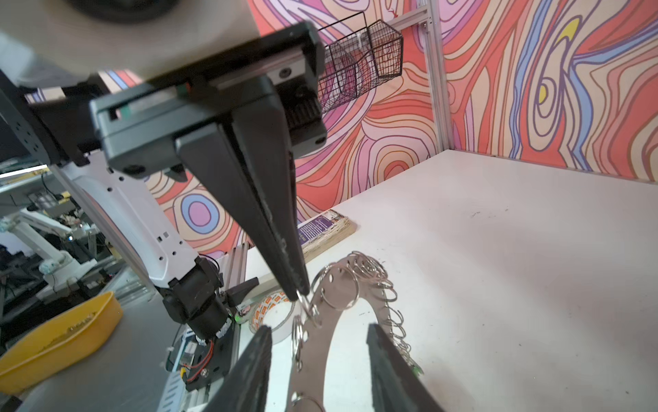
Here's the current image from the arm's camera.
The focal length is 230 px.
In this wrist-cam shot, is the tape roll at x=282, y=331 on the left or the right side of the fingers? The tape roll at x=282, y=331? left.
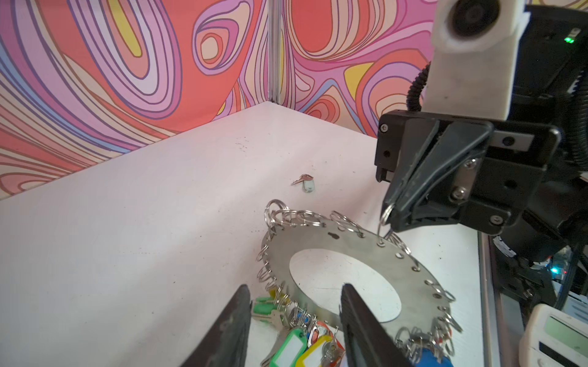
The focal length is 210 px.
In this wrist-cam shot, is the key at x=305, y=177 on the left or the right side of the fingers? The key at x=305, y=177? right.
